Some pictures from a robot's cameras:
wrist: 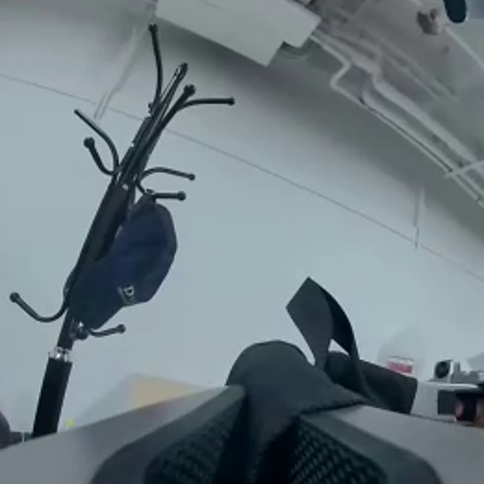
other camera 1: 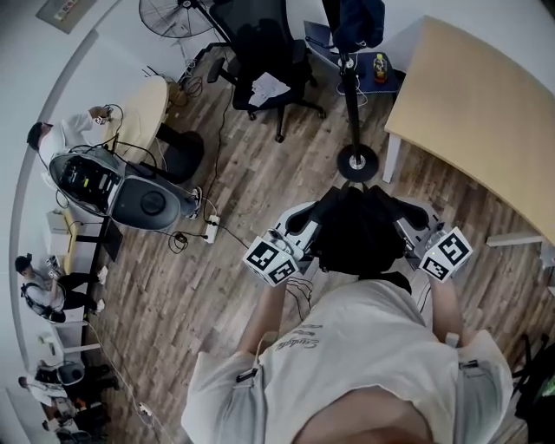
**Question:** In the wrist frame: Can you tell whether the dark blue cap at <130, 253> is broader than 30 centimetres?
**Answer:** No.

